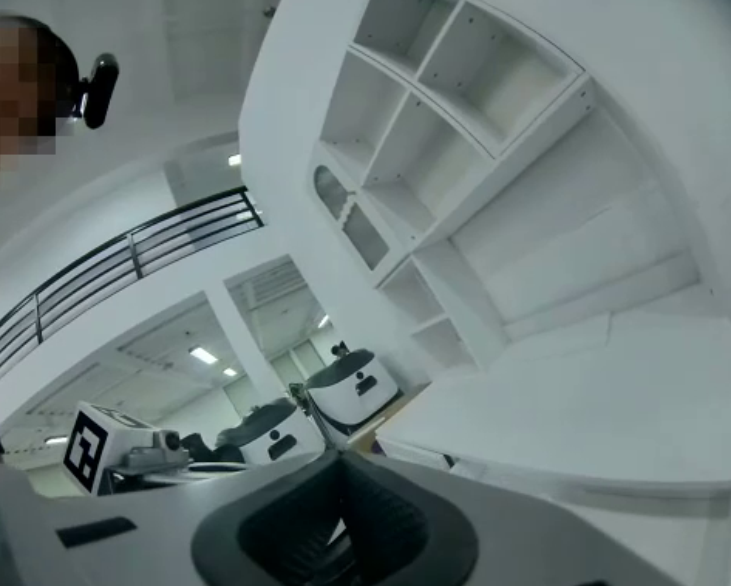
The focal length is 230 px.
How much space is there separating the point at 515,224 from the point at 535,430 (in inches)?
25.34

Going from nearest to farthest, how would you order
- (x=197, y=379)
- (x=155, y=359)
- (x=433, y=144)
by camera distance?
(x=433, y=144), (x=155, y=359), (x=197, y=379)

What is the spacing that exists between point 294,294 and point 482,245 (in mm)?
3151

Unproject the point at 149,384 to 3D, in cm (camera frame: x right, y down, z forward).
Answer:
(-349.3, 135.1, 264.3)

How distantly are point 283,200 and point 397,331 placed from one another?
5.304 feet

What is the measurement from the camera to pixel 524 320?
0.804m

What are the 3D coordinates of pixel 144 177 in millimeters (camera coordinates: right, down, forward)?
(-3358, -2008, 2639)

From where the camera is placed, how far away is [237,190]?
2868 mm

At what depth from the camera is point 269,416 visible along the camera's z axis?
3.390 ft

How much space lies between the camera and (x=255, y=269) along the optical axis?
2386mm

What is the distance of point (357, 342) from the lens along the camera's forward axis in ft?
6.806

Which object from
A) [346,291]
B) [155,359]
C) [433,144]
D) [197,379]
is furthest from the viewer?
[197,379]

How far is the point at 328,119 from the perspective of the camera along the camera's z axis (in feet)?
2.870

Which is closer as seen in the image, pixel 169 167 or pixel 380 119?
pixel 380 119

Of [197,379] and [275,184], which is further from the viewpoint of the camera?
[197,379]

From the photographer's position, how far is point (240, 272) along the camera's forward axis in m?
2.250

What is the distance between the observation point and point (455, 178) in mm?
839

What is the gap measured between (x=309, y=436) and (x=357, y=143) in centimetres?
152.7

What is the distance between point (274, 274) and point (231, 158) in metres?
2.309

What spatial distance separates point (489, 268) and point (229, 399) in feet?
15.366

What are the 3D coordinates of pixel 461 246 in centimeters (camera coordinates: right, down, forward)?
(39.1, -19.5, 94.0)

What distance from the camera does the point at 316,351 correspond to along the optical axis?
3946 mm

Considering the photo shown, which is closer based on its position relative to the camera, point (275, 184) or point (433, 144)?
point (433, 144)
